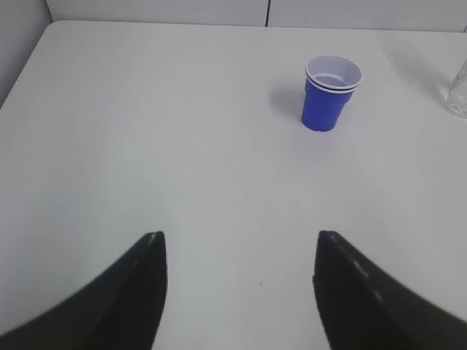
### To crop the cup out of this picture while leaving the bottle seen at x=456, y=102 in, which edge, right or left, should the crop come from?
left

### Does the cup come before or after the image centre in a left-to-right scan?
after

### With pixel columns counted from the left edge, is the bottle seen at x=456, y=102's column minus the centre column negative or positive?
positive

